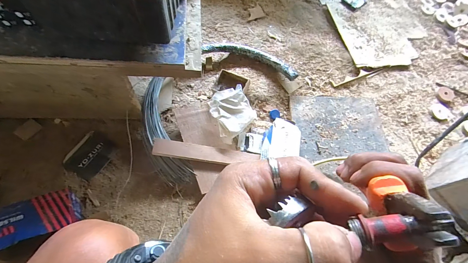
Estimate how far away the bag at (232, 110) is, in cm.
64.3
